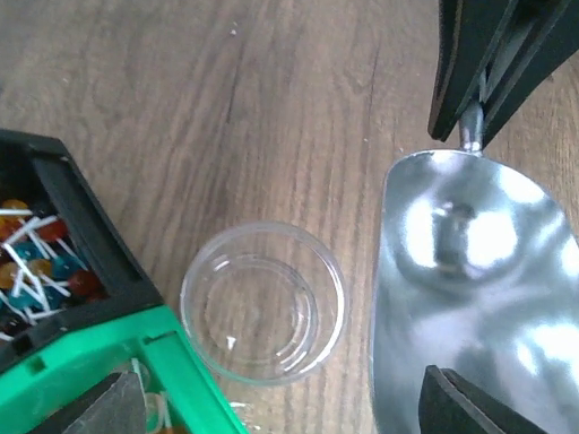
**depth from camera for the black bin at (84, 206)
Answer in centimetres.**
24.4 cm.

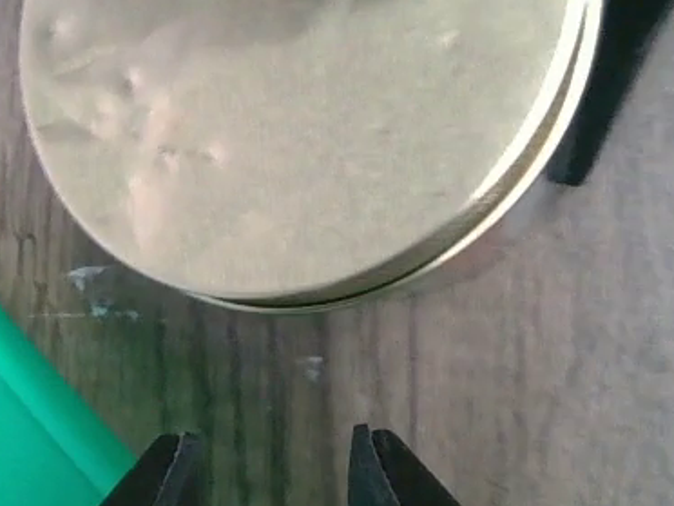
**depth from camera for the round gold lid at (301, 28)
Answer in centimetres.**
9.2 cm.

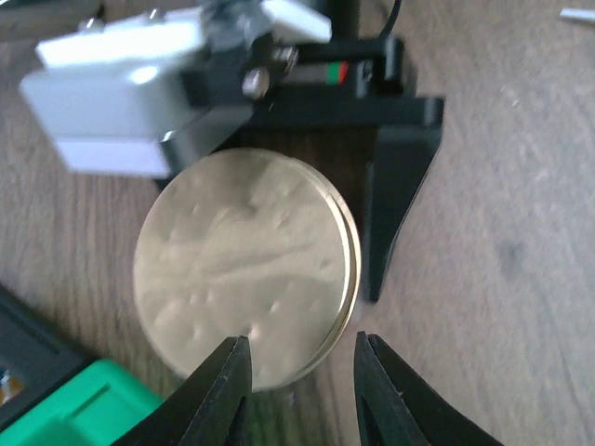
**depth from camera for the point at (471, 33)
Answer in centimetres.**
18.2 cm.

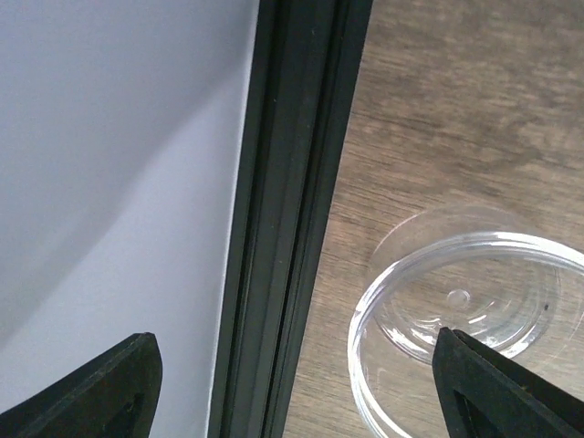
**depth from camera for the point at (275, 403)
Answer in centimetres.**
20.5 cm.

